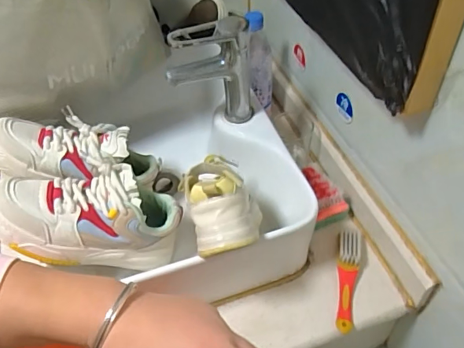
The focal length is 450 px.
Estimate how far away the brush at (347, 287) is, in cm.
65.9
